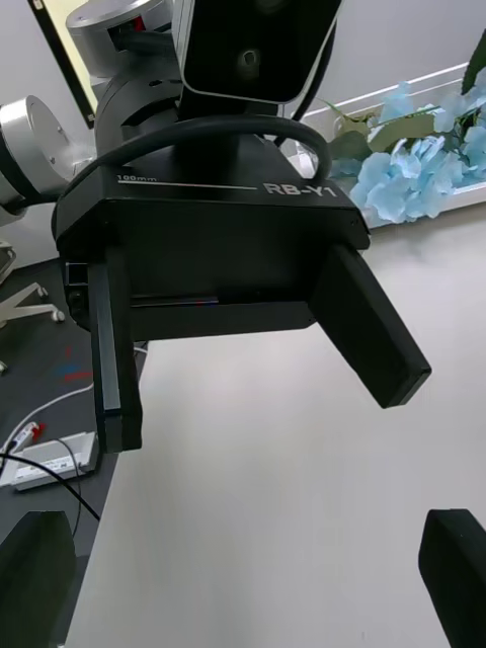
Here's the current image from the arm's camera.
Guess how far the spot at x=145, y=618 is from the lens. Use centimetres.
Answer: About 28.8 cm from the camera.
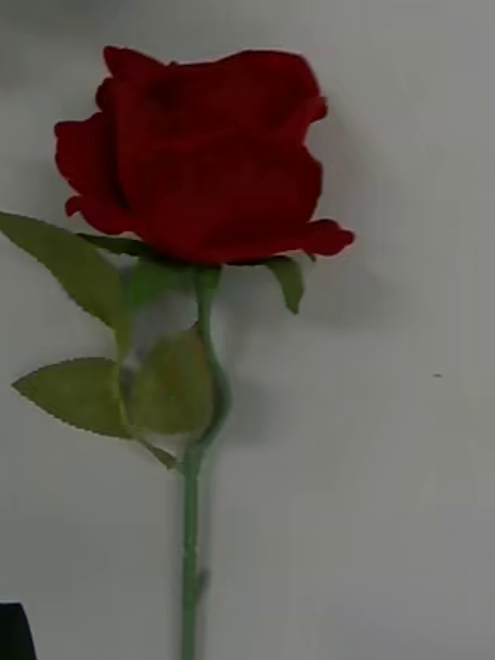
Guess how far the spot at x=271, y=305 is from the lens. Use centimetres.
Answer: About 24.4 cm from the camera.
